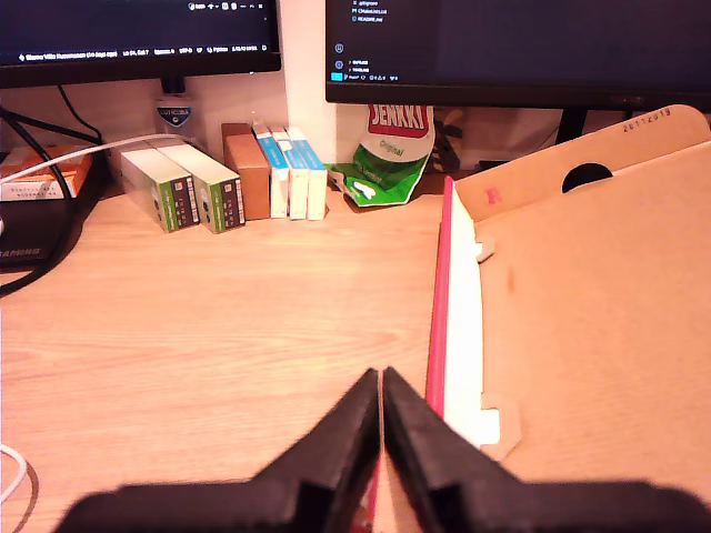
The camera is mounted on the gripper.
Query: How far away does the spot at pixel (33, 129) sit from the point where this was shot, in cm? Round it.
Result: Its depth is about 51 centimetres.
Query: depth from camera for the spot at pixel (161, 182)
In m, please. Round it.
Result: Depth: 0.43 metres.
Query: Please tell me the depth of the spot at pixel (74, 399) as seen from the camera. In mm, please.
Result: 288 millimetres, roughly.
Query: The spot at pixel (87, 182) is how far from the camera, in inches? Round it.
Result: Roughly 19 inches.
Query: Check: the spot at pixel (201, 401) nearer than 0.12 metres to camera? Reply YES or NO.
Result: NO.
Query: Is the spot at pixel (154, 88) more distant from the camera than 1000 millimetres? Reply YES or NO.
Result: NO.
